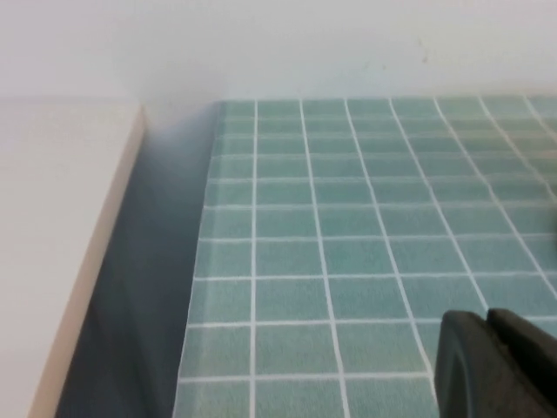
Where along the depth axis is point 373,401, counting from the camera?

About 0.290 meters

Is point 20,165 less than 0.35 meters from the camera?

No

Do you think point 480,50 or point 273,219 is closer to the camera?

Point 273,219

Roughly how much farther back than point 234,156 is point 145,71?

About 0.076 meters

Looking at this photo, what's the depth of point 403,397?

About 0.291 meters

